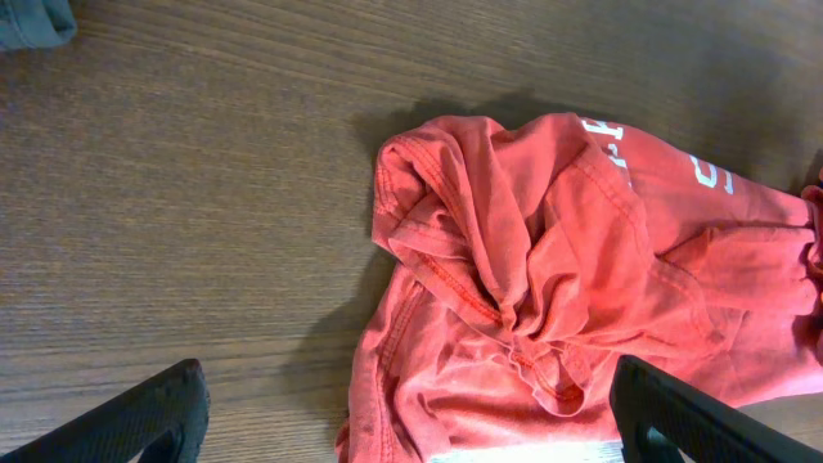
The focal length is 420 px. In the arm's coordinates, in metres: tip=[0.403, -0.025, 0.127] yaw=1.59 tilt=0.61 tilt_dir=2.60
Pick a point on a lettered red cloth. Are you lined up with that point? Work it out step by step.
Lettered red cloth: at (589, 250)
Where the gripper would land if lowered straight down: (320, 306)
Error right in the image ~ 0.143 m
Error up in the image ~ 0.032 m
Image right, in the arm's axes = (cos(yaw), sin(yaw)) = (cos(1.59), sin(1.59)) = (-0.019, 1.000)
Image up, in the arm's axes = (-sin(yaw), cos(yaw)) = (-1.000, -0.019)
Move = error right * image right + error up * image up = 0.143 * (-0.019, 1.000) + 0.032 * (-1.000, -0.019) = (-0.035, 0.142) m
New position = tip + move = (0.403, -0.025) + (-0.035, 0.142) = (0.368, 0.117) m
Distance to move = sqrt((-0.035)**2 + 0.142**2) = 0.146 m
Lined up (within 0.02 m)? 0.146 >= 0.02, so no
